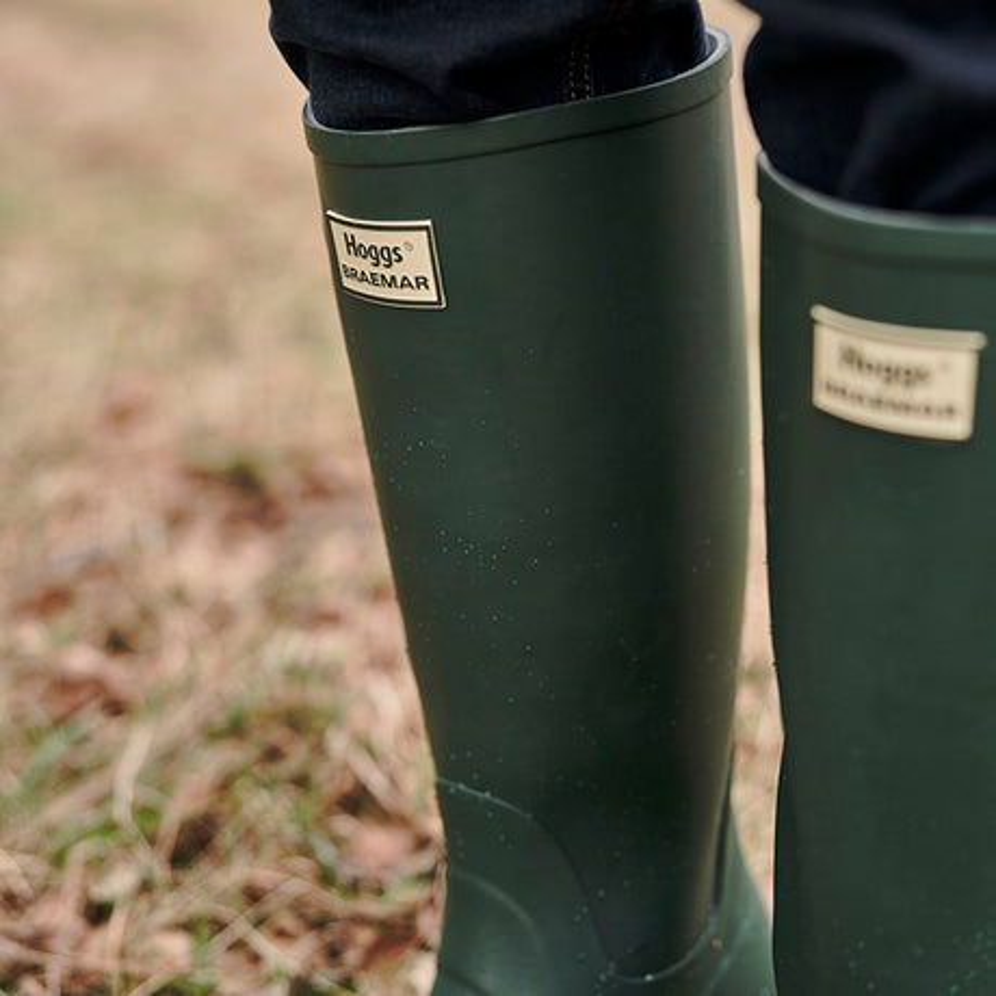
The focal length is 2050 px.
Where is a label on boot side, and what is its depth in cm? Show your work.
Pixel: (895, 375)
Opposite edges: (813, 354), (975, 397)
Apparent size = √((975 - 813)² + (397 - 354)²) = 168 px
Physical size ≈ 4.8 cm
Depth = focal length · physical size / apparent size = 2050 · 4.8 / 168 = 58.6 cm
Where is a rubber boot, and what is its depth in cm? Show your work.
Pixel: (561, 522)
Opposite edges: (529, 113), (607, 990)
Apparent size = √((607 - 529)² + (990 - 113)²) = 880 px
Physical size ≈ 32.4 cm
Depth = focal length · physical size / apparent size = 2050 · 32.4 / 880 = 75.5 cm
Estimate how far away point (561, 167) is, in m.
0.69
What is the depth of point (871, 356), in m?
0.59
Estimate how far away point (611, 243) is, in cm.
70.3
